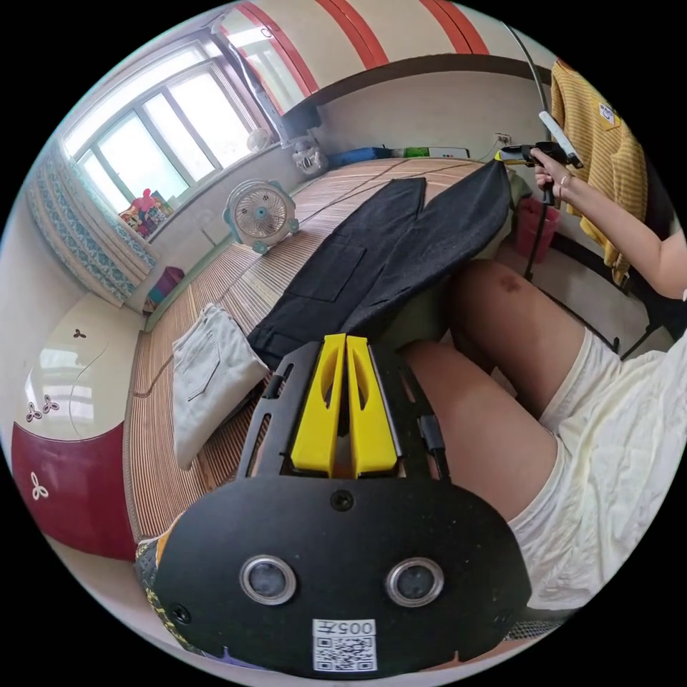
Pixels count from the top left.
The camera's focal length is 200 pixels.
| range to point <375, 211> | 684mm |
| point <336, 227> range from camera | 707mm |
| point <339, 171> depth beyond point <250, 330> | 704mm |
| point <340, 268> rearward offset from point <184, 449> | 217mm |
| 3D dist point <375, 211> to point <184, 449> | 975mm |
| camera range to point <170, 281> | 1310mm |
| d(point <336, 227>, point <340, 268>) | 278mm |
